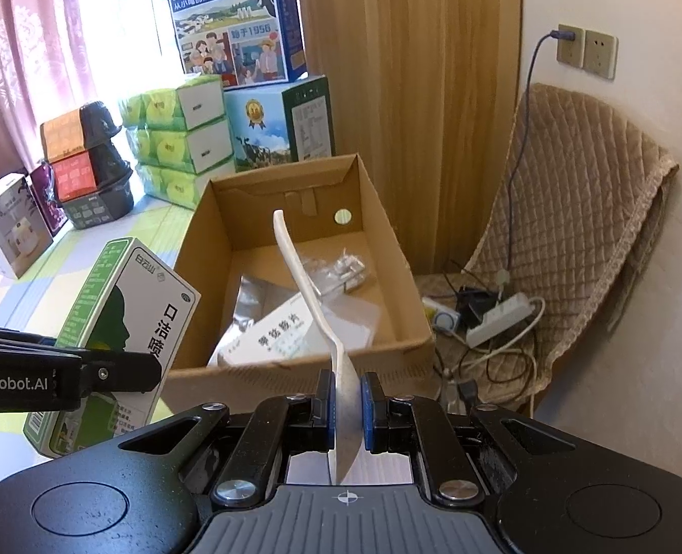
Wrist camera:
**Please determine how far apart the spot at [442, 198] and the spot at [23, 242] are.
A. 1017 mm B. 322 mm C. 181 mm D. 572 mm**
A

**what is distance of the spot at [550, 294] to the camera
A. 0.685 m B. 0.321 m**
A

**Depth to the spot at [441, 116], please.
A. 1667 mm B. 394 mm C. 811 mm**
C

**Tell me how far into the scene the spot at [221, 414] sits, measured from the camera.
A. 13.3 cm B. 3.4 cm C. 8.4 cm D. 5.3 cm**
C

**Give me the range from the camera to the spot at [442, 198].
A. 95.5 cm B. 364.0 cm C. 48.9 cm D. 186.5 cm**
A

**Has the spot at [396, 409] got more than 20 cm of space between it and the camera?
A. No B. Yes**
A

